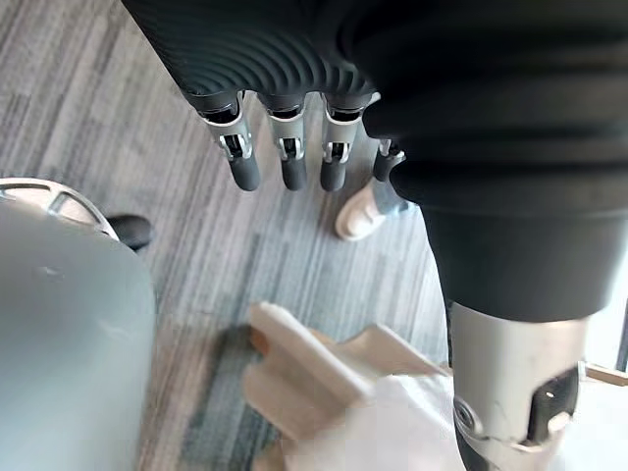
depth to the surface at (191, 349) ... 0.565 m
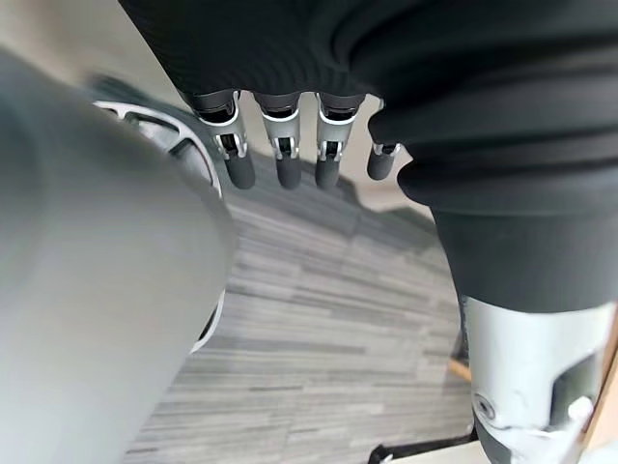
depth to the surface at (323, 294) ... 0.757 m
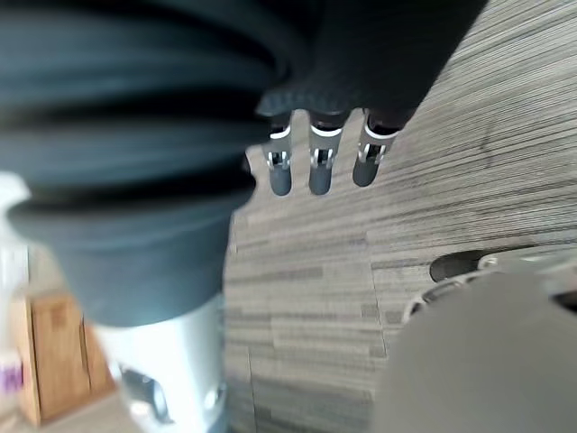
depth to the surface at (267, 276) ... 0.828 m
